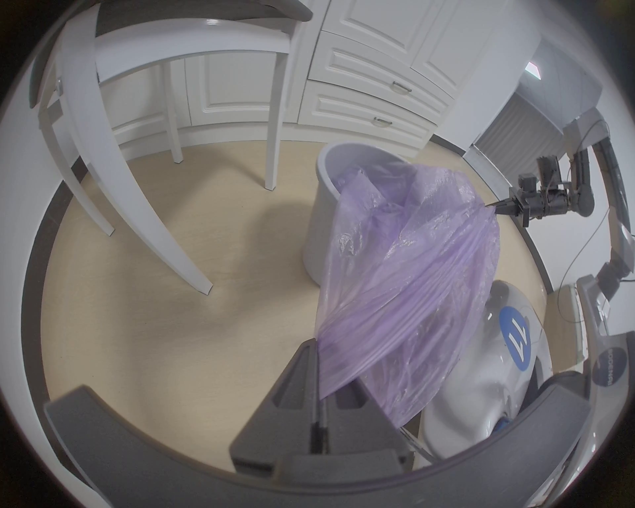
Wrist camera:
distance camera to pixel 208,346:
26.4 cm.
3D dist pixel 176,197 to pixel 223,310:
36.0 cm.
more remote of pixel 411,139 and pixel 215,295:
Pixel 411,139.
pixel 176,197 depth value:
39.0 cm.
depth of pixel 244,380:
25.2 cm.
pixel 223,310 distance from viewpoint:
30.2 cm.
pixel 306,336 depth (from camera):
32.1 cm.
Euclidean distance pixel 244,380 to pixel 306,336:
14.7 cm.
